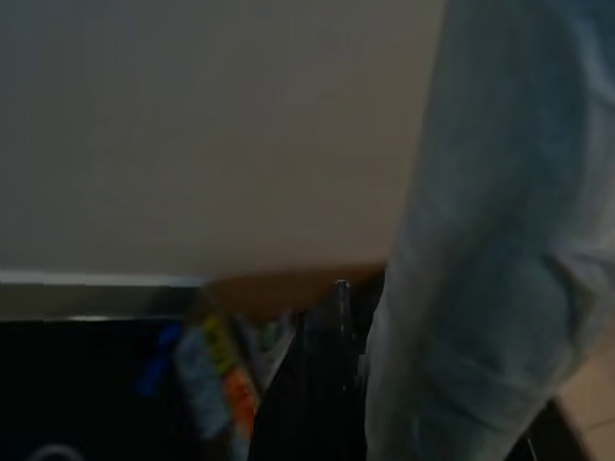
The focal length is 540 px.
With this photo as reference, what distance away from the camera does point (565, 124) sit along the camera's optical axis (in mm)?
47

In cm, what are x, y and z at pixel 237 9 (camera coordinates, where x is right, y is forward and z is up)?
(-5.0, 39.8, 16.1)

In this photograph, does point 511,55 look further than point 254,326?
No

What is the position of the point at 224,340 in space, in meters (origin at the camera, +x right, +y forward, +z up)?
(-0.099, 0.650, -0.133)

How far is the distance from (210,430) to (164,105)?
371mm

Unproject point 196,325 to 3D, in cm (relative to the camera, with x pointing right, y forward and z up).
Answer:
(-13.3, 65.6, -11.5)

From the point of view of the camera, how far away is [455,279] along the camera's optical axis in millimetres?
55

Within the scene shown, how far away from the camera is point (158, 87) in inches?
17.02

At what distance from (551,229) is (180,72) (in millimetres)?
415

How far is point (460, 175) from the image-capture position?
0.055 metres

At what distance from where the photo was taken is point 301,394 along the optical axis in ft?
0.215

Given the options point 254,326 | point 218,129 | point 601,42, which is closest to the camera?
point 601,42

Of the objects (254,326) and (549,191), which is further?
(254,326)

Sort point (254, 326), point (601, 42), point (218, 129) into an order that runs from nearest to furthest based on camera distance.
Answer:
point (601, 42) → point (218, 129) → point (254, 326)

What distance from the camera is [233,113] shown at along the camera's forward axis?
0.477 m

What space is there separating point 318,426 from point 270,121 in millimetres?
452

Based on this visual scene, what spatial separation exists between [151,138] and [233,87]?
85 millimetres

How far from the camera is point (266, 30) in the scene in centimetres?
41.8

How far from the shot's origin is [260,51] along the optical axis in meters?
0.433

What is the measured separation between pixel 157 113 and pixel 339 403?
427 mm

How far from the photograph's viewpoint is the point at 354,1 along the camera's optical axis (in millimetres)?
419
